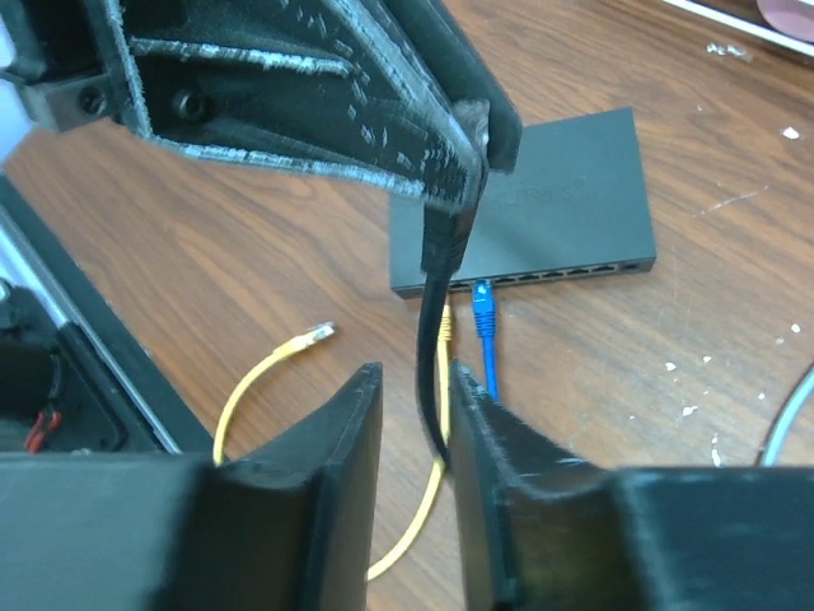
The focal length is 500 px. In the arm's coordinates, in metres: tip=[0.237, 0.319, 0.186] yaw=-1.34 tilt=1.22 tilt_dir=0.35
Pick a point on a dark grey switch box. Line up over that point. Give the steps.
Dark grey switch box: pixel (566, 217)
Spot straight below the gripper: (498, 427)
Error right in the image ~ 0.050 m
Error up in the image ~ 0.118 m
Image right, in the arm's axes = (cos(yaw), sin(yaw)) = (cos(-1.34), sin(-1.34)) = (0.229, -0.973)
Image up, in the arm's axes = (-sin(yaw), cos(yaw)) = (0.973, 0.229)
Move = error right * image right + error up * image up = 0.050 * (0.229, -0.973) + 0.118 * (0.973, 0.229) = (0.126, -0.022) m
Goal = tip + move = (0.237, 0.319) + (0.126, -0.022) = (0.363, 0.297) m
Length of the move = sqrt(0.126**2 + (-0.022)**2) = 0.128 m
Lined up before the move (within 0.02 m)? 0.128 >= 0.02, so no
